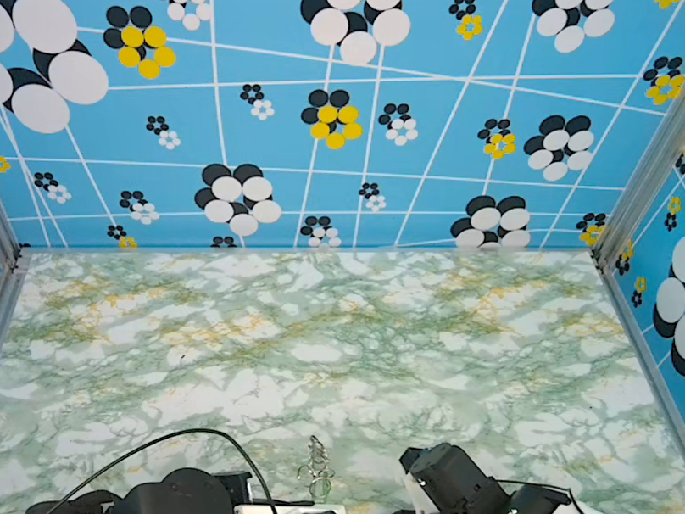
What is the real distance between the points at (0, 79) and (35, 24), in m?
0.113
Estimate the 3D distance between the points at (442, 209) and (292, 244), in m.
0.299
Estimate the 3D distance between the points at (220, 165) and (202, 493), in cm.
78.6
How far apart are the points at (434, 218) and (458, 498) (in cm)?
66.8
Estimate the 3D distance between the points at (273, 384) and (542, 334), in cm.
48.5
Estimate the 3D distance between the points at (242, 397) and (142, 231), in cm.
41.0
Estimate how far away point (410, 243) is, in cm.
125.4
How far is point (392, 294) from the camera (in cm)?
116.3
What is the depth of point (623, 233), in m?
1.186
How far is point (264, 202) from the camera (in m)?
1.180
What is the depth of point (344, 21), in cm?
92.0
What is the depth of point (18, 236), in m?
1.243
